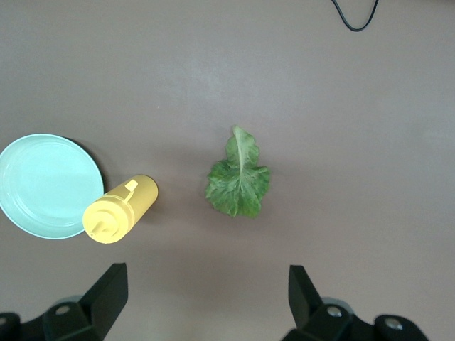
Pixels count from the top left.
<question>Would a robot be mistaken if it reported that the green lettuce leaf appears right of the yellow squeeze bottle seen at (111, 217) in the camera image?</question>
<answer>no</answer>
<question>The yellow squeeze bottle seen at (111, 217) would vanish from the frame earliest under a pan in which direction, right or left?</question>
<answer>right</answer>
